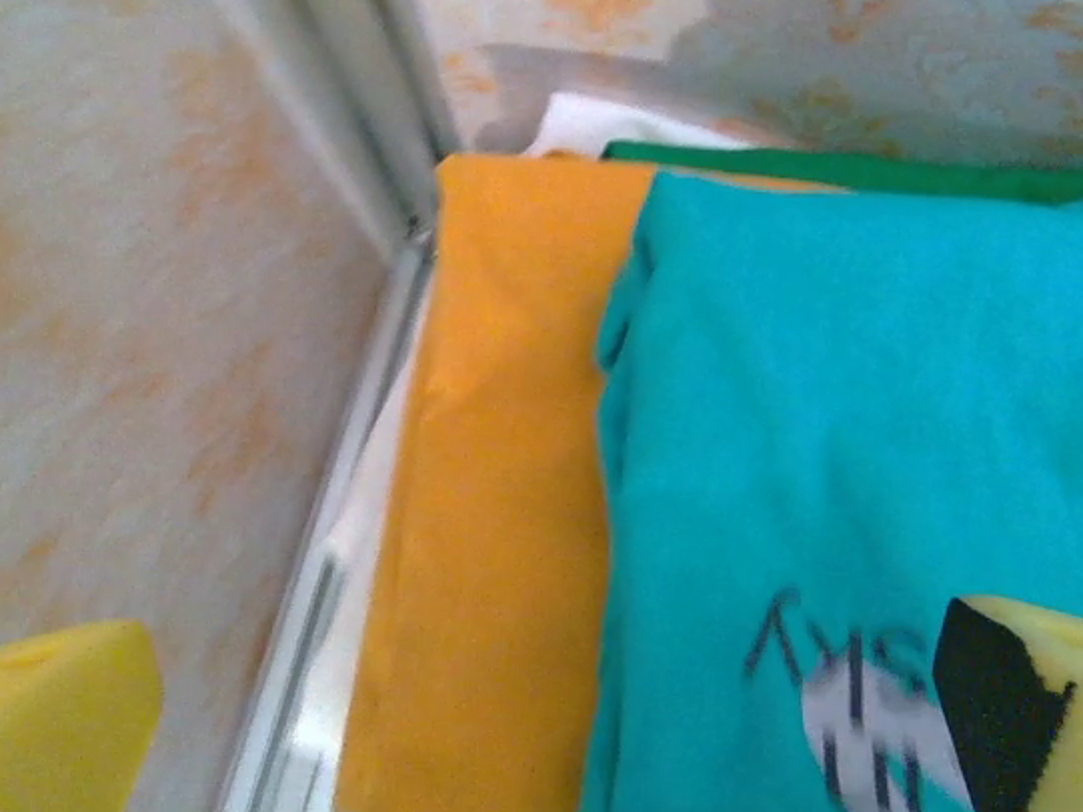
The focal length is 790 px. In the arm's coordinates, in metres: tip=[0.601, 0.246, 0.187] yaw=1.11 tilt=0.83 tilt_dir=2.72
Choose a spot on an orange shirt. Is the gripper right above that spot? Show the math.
Orange shirt: pixel (505, 465)
Spot straight below the gripper: (571, 647)
Gap right in the picture ≈ -0.016 m
Gap up in the picture ≈ 0.046 m
Picture right, in the arm's axes = (cos(yaw), sin(yaw)) = (cos(1.11), sin(1.11)) = (0.445, 0.896)
Picture up, in the arm's axes = (-sin(yaw), cos(yaw)) = (-0.896, 0.445)
Move = gap right × picture right + gap up × picture up = -0.016 × (0.445, 0.896) + 0.046 × (-0.896, 0.445) = (-0.048, 0.006) m
New position = tip + move = (0.601, 0.246) + (-0.048, 0.006) = (0.553, 0.252) m
Length of the move = √((-0.048)² + 0.006²) = 0.048 m
Lined up (within 0.02 m)? 0.048 ≥ 0.02, so no
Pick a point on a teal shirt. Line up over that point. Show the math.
Teal shirt: pixel (905, 407)
Spot straight below the gripper: (571, 647)
Gap right in the picture ≈ 0.075 m
Gap up in the picture ≈ 0.047 m
Picture right, in the arm's axes = (cos(yaw), sin(yaw)) = (cos(1.11), sin(1.11)) = (0.445, 0.896)
Picture up, in the arm's axes = (-sin(yaw), cos(yaw)) = (-0.896, 0.445)
Move = gap right × picture right + gap up × picture up = 0.075 × (0.445, 0.896) + 0.047 × (-0.896, 0.445) = (-0.009, 0.088) m
New position = tip + move = (0.601, 0.246) + (-0.009, 0.088) = (0.592, 0.334) m
Length of the move = √((-0.009)² + 0.088²) = 0.088 m
Lined up before moving (within 0.02 m)? 0.088 ≥ 0.02, so no
